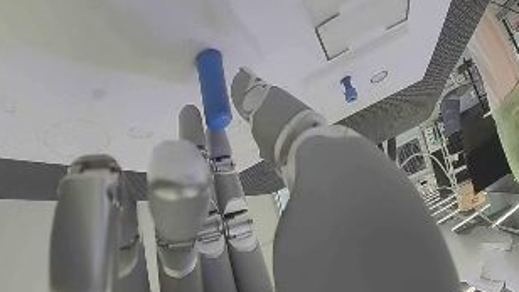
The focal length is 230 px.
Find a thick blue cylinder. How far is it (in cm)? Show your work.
Pixel: (211, 63)
Opposite edges: (208, 49), (220, 129)
Size in pixels = √((220 - 208)² + (129 - 49)²) = 81 px
Real size ≈ 4.7 cm
Depth = focal length · real size / size in pixels = 230 · 4.7 / 81 = 13.3 cm
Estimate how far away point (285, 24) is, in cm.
13.9
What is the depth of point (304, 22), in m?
0.141
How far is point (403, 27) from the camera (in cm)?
17.4
